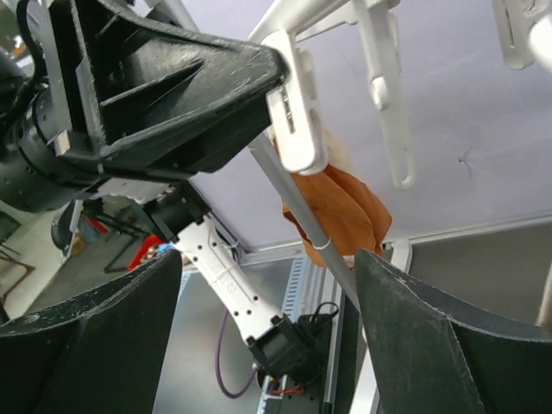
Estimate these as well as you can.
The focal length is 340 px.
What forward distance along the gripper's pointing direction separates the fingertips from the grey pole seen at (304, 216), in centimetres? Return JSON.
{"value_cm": 16.2}
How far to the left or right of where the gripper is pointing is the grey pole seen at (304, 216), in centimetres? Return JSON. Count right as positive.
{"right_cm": 3.6}
